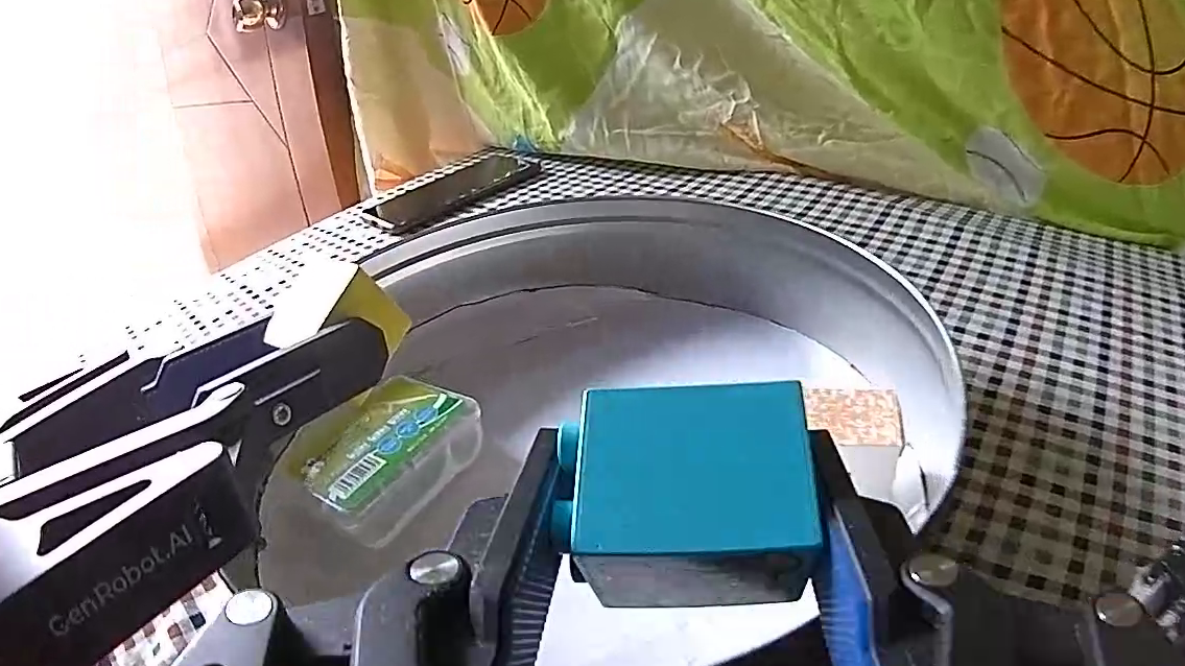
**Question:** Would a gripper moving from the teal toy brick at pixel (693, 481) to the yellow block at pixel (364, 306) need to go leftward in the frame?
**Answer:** Yes

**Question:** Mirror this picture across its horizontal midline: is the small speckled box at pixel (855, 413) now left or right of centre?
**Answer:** Right

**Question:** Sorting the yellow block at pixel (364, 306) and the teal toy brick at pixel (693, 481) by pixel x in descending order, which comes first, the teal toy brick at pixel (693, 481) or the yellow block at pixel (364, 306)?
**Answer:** The teal toy brick

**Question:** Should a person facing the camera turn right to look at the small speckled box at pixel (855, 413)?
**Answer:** No

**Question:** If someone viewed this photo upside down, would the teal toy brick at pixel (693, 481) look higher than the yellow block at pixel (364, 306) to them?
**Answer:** Yes

